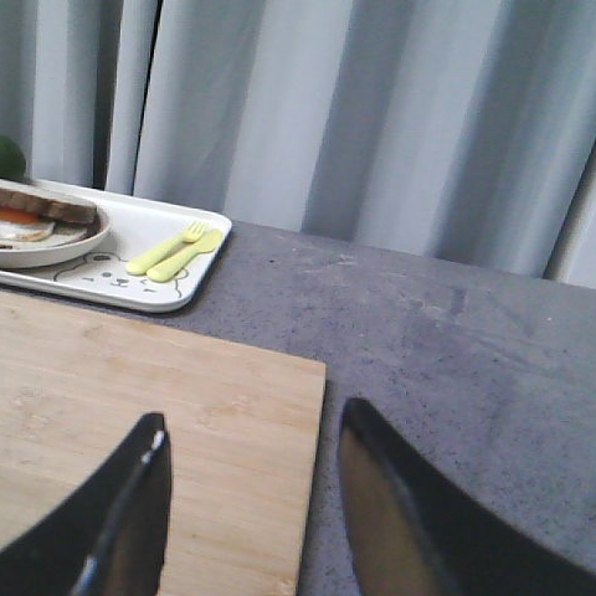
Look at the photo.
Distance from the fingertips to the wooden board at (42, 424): 26.6 cm.
